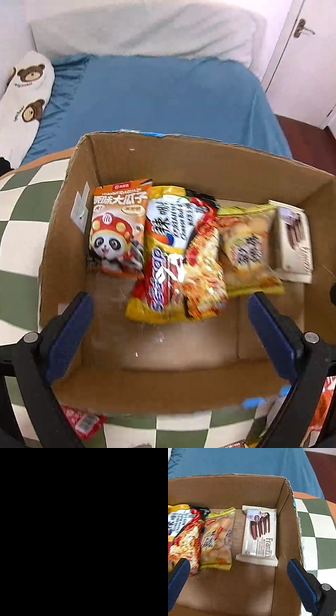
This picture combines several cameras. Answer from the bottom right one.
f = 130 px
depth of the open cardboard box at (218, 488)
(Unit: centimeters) From the viewpoint of this photo, the open cardboard box at (218, 488) is 23.9cm away.
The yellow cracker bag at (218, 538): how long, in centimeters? The longest measurement of the yellow cracker bag at (218, 538) is around 11.4cm.
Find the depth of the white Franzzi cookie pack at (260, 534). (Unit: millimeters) Along the camera's viewing axis, the white Franzzi cookie pack at (260, 534) is 246mm out.
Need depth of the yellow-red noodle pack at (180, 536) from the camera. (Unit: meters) The yellow-red noodle pack at (180, 536) has a depth from the camera of 0.243m.
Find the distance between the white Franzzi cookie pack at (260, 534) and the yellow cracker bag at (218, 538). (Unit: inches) Taking depth into account, the white Franzzi cookie pack at (260, 534) and the yellow cracker bag at (218, 538) are 3.2in apart.
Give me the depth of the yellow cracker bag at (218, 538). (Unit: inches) The distance from the camera to the yellow cracker bag at (218, 538) is 9.6in.
